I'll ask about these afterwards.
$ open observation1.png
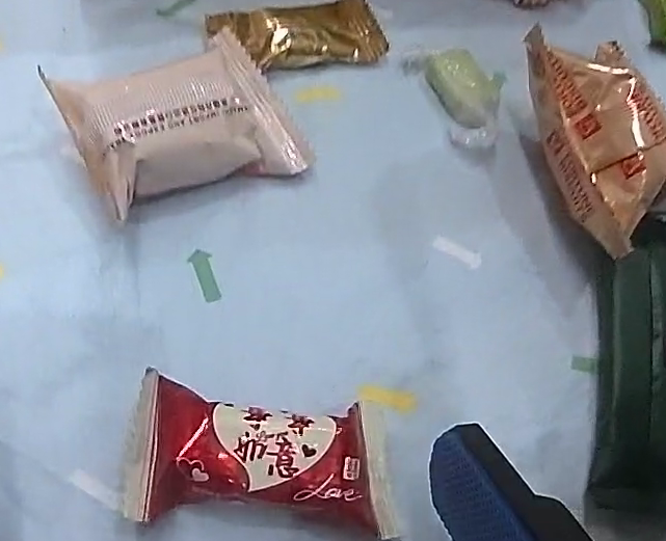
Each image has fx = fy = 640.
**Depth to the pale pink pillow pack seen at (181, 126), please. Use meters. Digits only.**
0.156

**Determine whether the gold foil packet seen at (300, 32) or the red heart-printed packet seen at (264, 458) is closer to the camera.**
red heart-printed packet

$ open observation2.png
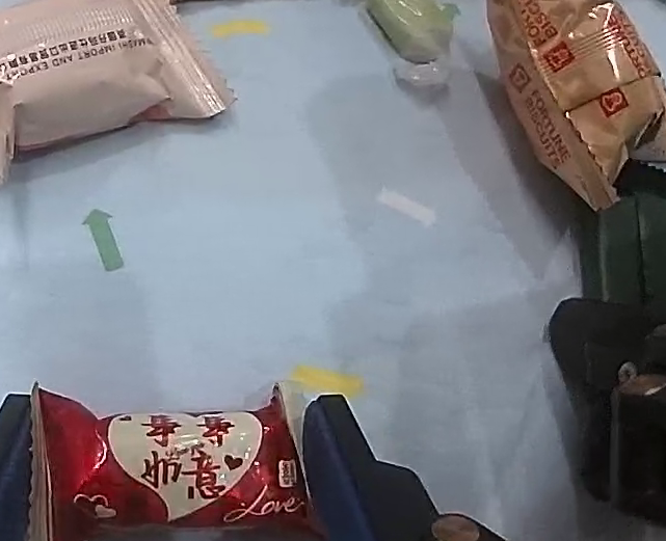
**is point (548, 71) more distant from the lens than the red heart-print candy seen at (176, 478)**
yep

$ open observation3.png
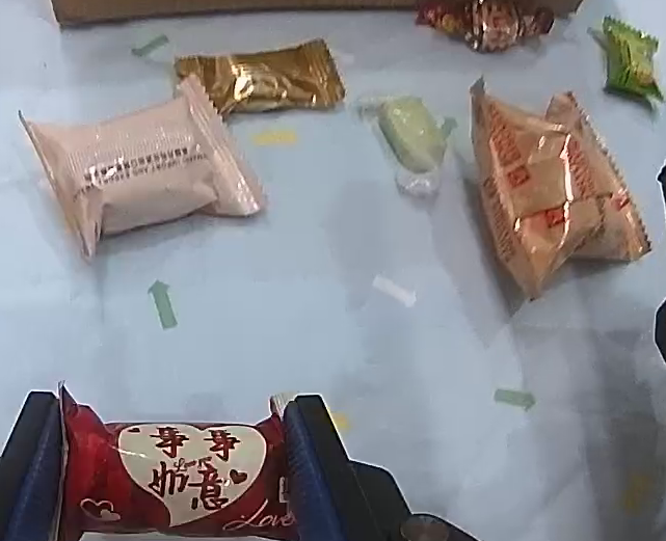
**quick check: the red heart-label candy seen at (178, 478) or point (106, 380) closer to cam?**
red heart-label candy seen at (178, 478)

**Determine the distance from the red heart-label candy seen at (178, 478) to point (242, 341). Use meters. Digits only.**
0.084

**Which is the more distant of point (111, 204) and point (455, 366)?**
point (455, 366)

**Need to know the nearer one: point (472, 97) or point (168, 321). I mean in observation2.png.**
point (168, 321)

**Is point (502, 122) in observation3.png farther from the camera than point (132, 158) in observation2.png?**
yep

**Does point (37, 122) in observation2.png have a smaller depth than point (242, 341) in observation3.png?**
yep

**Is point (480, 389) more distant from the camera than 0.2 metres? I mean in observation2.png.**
nope

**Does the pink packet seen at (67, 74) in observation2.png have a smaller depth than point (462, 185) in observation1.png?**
yep

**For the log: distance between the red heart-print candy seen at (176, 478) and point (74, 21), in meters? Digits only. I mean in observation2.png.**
0.097

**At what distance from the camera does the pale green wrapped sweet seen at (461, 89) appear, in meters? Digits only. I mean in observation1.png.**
0.196

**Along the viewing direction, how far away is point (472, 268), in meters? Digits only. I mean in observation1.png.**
0.180

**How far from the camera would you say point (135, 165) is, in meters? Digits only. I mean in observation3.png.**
0.172

